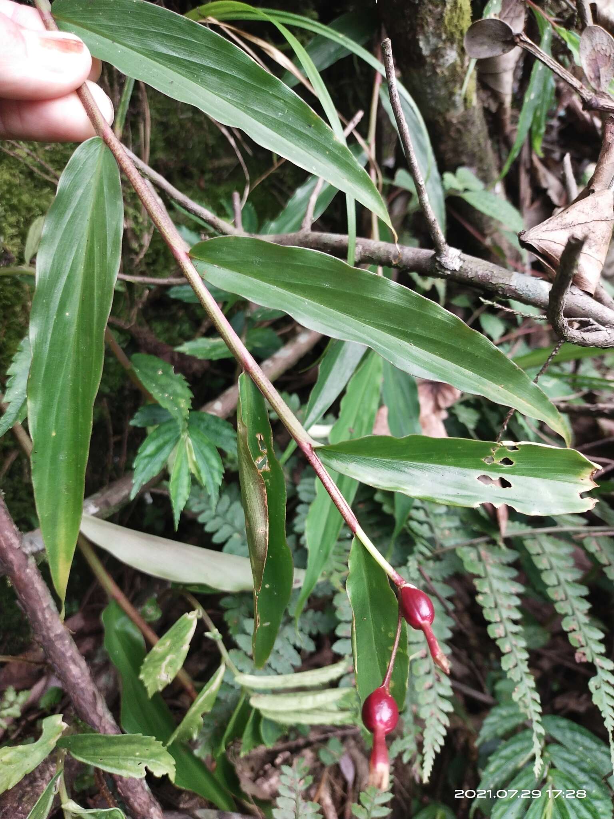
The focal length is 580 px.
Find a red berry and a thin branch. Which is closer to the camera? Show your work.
Red berry: at (421, 620), depth: about 17.0 cm
Thin branch: at (414, 167), depth: about 24.3 cm
Compare the depths: 17.0 < 24.3
Answer: red berry
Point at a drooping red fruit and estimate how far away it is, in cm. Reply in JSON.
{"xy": [379, 729], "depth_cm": 15.9}
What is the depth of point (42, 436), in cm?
21.9
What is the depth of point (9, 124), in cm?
28.6
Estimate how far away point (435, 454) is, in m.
0.21
